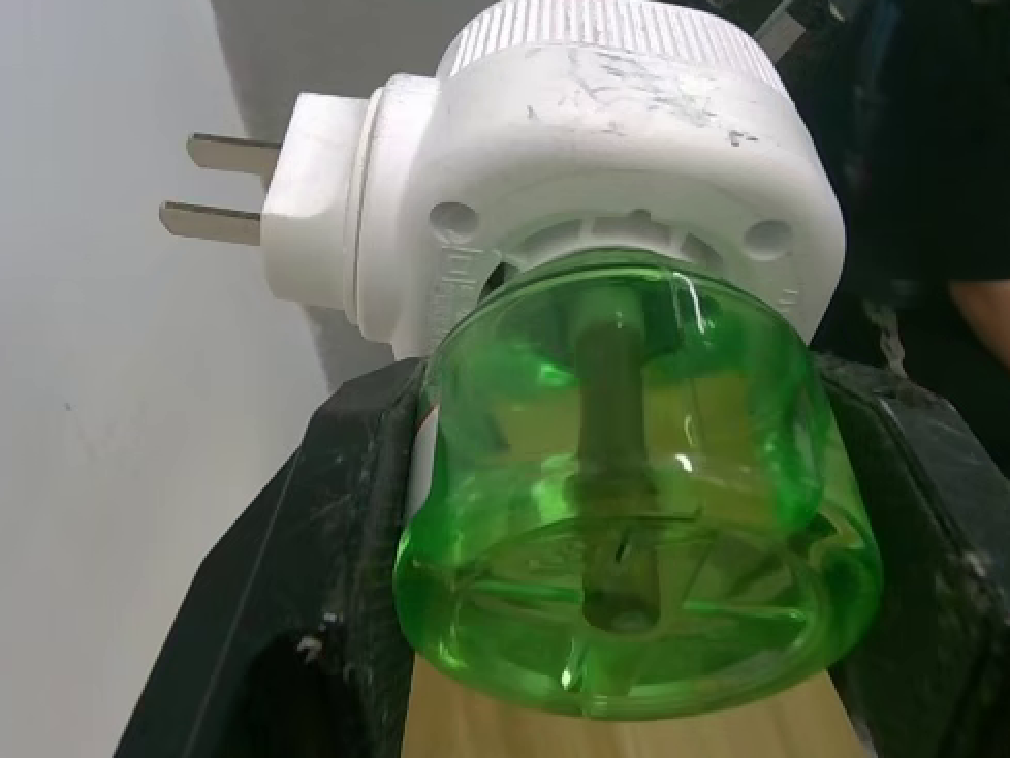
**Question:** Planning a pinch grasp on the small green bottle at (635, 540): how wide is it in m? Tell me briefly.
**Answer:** Maybe 0.039 m.

